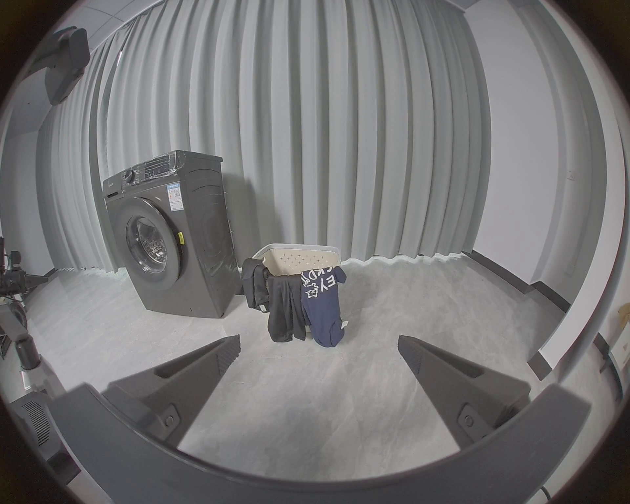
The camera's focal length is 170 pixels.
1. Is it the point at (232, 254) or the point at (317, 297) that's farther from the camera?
point at (232, 254)
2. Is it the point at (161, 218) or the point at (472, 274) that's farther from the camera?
point at (472, 274)
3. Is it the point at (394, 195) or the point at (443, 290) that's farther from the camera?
point at (394, 195)
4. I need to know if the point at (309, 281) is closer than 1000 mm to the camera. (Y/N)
Y
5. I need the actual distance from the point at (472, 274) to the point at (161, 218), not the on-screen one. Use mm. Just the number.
2090
